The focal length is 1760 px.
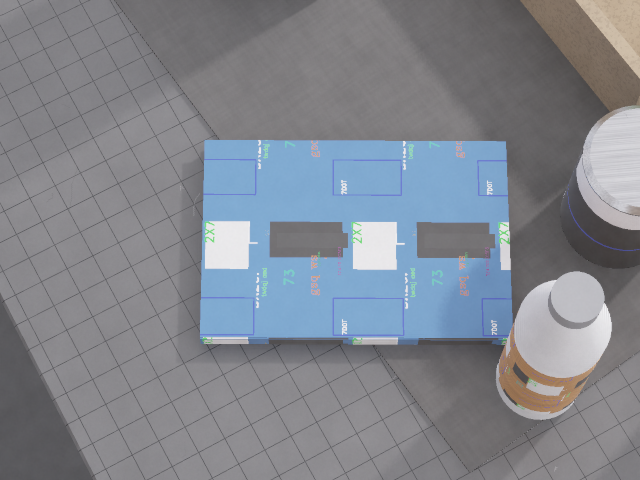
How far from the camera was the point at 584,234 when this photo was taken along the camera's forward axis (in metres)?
1.14

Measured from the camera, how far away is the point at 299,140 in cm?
119.0

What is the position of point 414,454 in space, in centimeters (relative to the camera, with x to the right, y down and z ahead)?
(6.1, 13.9, 113.4)

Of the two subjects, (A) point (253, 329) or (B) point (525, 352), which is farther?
(A) point (253, 329)

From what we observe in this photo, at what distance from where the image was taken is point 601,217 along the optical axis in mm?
1100

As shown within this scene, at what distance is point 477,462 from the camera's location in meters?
1.13

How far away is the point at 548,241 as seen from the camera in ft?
3.88

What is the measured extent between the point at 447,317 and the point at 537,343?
0.452ft

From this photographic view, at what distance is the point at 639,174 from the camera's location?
107.9cm

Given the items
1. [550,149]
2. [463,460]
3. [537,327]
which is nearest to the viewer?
[537,327]

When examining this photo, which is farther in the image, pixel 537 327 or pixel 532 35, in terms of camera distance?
pixel 532 35

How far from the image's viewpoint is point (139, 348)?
1.16 metres

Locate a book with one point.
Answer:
(355, 243)

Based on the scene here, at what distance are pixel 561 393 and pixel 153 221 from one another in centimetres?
30.2

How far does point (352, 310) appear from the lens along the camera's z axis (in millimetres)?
1150

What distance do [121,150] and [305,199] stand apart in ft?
0.44

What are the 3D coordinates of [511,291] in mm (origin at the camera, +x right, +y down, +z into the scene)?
(127, 34, 1169)

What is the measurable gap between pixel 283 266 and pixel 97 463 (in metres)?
0.18
